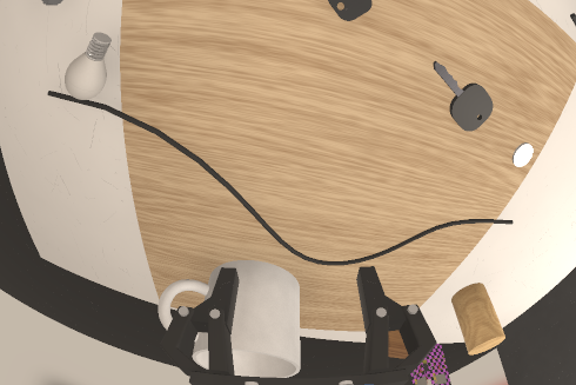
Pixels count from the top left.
Relative to the gripper, the mug at 254,319 is on the left.
In the gripper's forward direction, the gap from the tips to the cylinder at 477,318 measures 2.3 centimeters.
Measured from the fingertips, the bulb at 88,70 is 15.7 centimeters away.
The left/right gap between the gripper fingers and the cylinder at 477,318 measures 19.1 centimeters to the right.
Relative to the jaws, the side-to-side position of the coin at 522,154 is 16.6 centimeters to the right.
